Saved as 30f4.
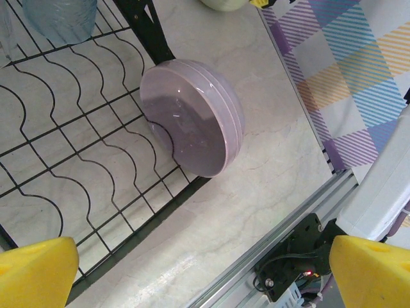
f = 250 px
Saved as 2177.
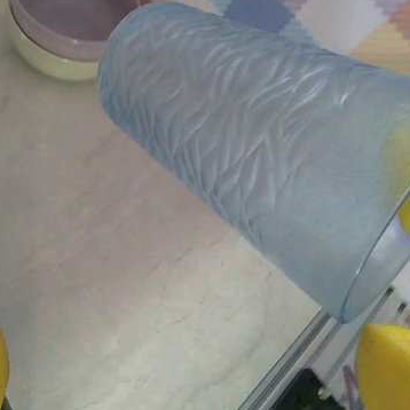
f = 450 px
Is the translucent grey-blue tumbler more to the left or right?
right
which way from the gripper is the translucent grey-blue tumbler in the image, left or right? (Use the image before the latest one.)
left
